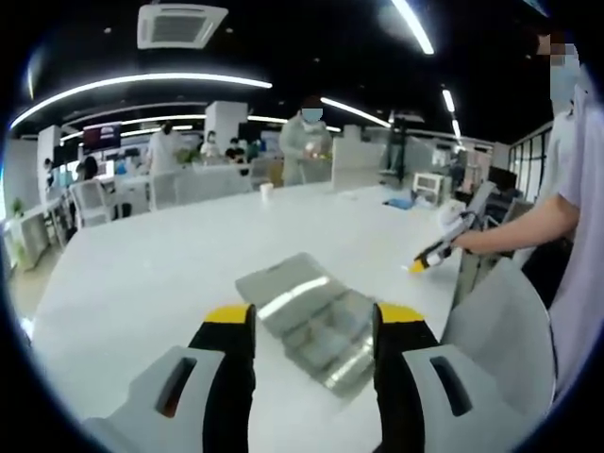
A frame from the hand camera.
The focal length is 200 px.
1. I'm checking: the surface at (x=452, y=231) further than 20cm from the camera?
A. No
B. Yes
B.
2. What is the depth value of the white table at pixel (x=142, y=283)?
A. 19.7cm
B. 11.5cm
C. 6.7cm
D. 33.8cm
D.
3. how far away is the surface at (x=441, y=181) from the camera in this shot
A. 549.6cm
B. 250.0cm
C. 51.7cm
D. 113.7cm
D.
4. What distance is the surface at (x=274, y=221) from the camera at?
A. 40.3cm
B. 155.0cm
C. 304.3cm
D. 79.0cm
D.
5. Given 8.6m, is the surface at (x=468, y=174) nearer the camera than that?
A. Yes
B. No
A.
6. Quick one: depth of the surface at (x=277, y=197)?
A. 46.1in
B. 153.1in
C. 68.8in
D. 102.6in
A.
